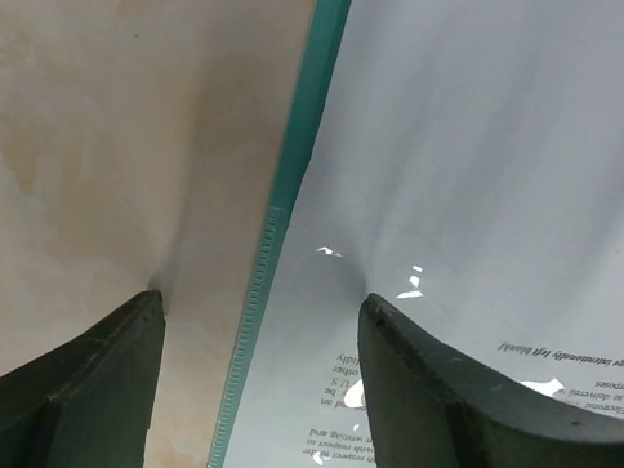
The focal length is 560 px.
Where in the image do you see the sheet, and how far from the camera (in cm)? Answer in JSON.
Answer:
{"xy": [576, 120], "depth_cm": 14.1}

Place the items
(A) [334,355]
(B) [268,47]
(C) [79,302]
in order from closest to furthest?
(B) [268,47]
(C) [79,302]
(A) [334,355]

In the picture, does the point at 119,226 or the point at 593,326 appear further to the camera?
the point at 593,326

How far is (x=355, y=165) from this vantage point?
0.453 ft

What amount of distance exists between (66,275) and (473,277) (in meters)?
0.11

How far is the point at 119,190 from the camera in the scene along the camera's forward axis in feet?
0.43

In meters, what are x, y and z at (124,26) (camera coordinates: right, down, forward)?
(-0.040, -0.044, 0.115)

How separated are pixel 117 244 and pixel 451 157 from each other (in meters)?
0.09

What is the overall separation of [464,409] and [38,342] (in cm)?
11.9

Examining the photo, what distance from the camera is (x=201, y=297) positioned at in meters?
0.15

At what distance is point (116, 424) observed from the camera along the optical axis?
10.0 centimetres

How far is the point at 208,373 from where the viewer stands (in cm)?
16.1

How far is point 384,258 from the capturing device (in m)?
0.15

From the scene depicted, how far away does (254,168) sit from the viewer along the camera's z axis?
13.4 centimetres

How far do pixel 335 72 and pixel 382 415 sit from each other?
7.6 centimetres

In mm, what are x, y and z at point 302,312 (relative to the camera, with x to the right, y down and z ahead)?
(-3, 22, 156)

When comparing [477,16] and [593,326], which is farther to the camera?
[593,326]

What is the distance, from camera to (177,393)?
162mm
